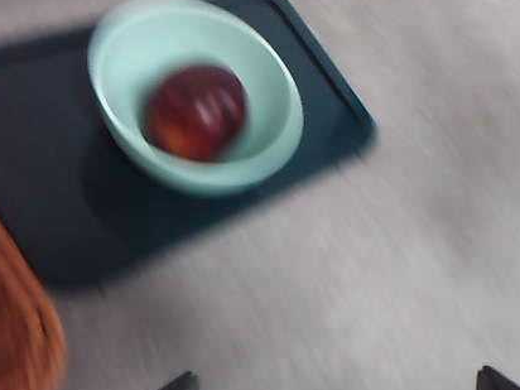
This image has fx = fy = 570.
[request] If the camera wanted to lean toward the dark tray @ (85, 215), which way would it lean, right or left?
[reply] Left.
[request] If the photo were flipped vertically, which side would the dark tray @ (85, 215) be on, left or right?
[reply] Left.
